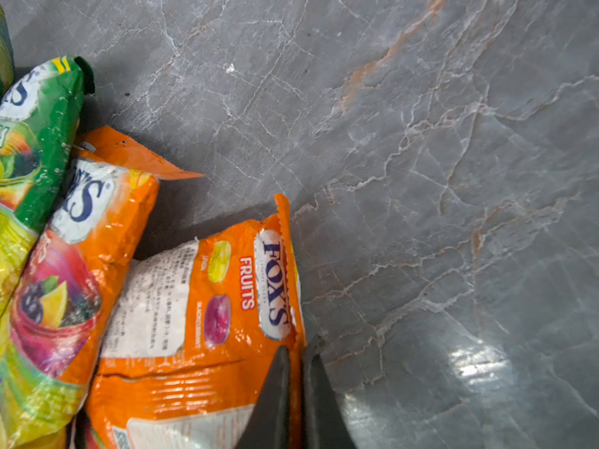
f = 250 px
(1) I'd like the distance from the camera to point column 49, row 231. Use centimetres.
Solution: 11.9 centimetres
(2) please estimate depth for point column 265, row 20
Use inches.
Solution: 5.5 inches
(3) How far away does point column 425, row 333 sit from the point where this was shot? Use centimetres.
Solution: 11.0 centimetres
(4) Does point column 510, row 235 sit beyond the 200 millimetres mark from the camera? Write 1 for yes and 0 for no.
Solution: 0
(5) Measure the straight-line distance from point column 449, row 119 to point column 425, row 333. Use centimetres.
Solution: 8.7 centimetres
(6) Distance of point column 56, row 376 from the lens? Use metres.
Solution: 0.098 metres
